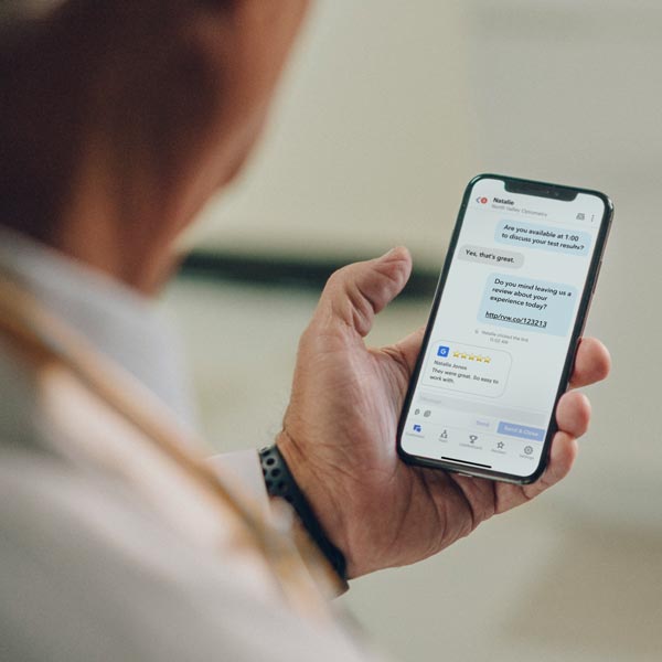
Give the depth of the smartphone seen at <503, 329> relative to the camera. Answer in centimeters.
about 74.7 centimeters
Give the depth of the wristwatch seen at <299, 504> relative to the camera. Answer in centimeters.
about 73.6 centimeters
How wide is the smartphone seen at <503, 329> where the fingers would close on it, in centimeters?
about 6.9 centimeters
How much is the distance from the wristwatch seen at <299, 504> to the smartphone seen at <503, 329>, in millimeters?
about 123 millimeters
